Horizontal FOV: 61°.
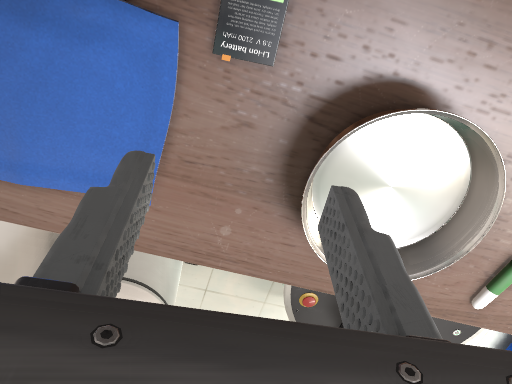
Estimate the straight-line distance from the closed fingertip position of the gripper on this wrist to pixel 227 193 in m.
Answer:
0.201

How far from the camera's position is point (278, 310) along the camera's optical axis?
58.02 inches

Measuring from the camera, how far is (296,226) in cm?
38.3

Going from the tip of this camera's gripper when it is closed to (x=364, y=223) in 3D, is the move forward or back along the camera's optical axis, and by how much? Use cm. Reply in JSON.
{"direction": "back", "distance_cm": 2.2}

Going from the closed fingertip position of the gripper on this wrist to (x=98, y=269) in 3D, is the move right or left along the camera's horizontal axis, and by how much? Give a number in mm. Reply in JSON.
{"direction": "left", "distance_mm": 30}

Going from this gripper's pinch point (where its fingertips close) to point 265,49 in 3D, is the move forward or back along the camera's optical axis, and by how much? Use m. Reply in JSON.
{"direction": "forward", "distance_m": 0.139}

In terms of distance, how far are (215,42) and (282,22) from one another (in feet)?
0.155

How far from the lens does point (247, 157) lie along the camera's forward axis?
34.8 centimetres

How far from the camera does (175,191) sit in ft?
1.189

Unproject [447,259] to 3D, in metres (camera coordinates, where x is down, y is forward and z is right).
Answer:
(0.055, 0.355, 0.155)

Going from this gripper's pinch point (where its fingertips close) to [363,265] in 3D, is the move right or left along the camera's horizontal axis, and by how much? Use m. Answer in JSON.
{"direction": "right", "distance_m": 0.036}

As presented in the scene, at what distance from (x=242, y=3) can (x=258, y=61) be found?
0.039m

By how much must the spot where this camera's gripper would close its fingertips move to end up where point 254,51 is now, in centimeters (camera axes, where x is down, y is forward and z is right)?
(-9.8, 13.9, 0.5)

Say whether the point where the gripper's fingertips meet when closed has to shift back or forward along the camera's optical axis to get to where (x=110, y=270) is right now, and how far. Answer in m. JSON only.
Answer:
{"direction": "back", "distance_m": 0.060}

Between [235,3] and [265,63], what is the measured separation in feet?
0.144

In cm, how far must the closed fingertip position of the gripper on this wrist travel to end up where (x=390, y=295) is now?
7.2

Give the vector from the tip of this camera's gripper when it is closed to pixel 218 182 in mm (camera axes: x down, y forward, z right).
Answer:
(-8, 194, -25)

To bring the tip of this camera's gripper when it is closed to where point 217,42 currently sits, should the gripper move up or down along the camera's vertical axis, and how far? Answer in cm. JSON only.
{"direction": "up", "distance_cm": 10.3}

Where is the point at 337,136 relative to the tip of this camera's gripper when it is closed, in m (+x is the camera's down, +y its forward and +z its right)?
(-0.041, 0.159, 0.066)

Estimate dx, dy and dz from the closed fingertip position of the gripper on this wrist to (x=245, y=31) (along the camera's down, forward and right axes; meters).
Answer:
(-0.109, 0.133, -0.001)
